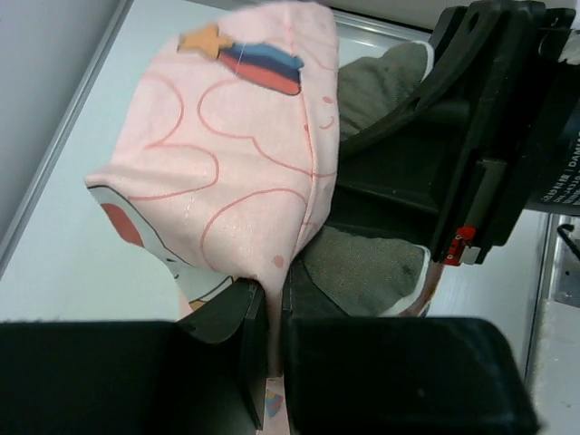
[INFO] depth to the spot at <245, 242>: 11.1 centimeters
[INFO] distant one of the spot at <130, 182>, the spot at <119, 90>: The spot at <119, 90>
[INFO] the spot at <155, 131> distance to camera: 12.8 centimeters
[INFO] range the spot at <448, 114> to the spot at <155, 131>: 10.3 centimeters
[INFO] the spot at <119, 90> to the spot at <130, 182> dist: 54.2 centimeters
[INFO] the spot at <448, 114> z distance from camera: 12.2 centimeters
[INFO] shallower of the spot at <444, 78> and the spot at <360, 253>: The spot at <444, 78>
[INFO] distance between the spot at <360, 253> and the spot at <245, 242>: 5.6 centimeters
